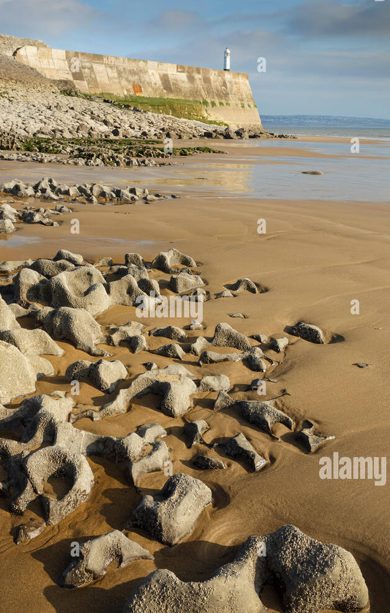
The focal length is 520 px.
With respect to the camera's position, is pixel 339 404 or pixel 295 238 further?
pixel 295 238

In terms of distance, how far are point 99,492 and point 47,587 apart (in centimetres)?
61

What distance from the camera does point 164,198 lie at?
38.7ft

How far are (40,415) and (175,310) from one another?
2.44 meters

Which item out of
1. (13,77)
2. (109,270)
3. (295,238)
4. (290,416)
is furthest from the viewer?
(13,77)

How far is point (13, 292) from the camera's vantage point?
5040mm

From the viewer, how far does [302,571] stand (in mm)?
1997

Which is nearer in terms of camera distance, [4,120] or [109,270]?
[109,270]

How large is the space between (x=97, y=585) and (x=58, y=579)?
16 cm

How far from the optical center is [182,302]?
5.21 metres

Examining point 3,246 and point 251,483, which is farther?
point 3,246

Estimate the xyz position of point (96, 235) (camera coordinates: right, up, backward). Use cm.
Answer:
(-153, 110, -807)

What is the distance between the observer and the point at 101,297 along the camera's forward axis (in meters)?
4.87

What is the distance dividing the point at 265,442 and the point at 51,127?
91.4 ft

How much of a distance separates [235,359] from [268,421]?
933mm

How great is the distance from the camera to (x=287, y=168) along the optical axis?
20.8 metres

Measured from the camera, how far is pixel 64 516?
2.39m

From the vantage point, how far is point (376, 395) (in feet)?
11.8

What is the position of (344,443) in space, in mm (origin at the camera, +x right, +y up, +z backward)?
(885, -811, -3066)

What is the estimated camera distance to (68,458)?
2557 millimetres

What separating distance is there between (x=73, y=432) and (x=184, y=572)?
984 millimetres

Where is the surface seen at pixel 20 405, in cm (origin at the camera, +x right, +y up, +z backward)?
(-110, -62, -318)

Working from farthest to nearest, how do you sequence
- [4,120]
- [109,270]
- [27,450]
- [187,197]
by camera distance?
[4,120], [187,197], [109,270], [27,450]
